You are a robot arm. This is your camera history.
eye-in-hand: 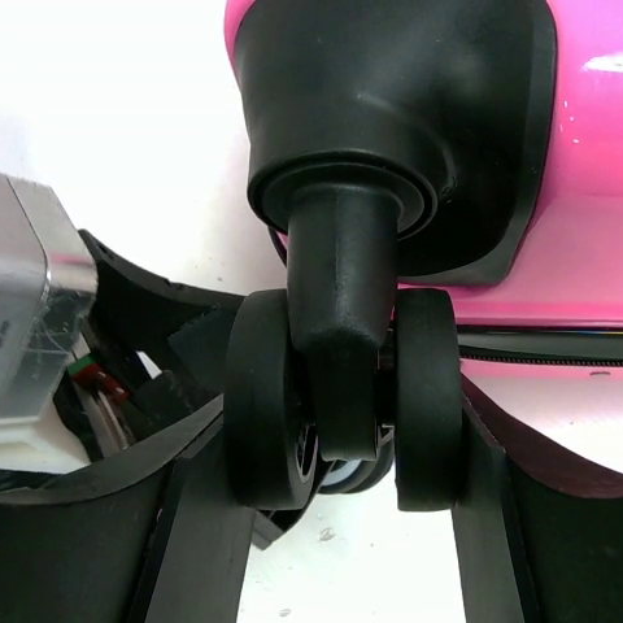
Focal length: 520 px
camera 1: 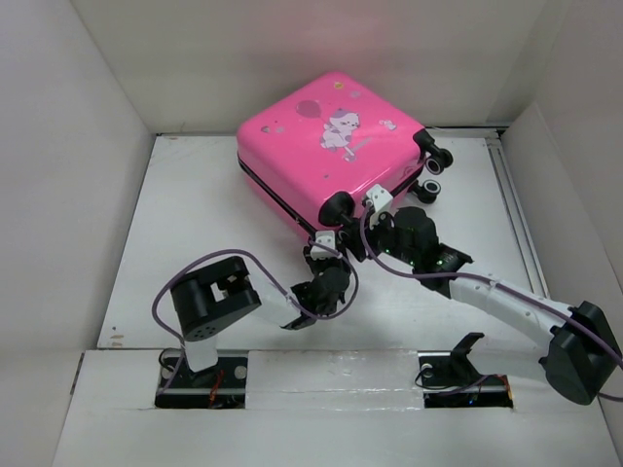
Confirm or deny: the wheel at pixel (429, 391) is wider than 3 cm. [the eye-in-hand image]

No.

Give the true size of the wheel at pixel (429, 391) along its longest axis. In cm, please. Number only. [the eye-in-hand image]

4.7

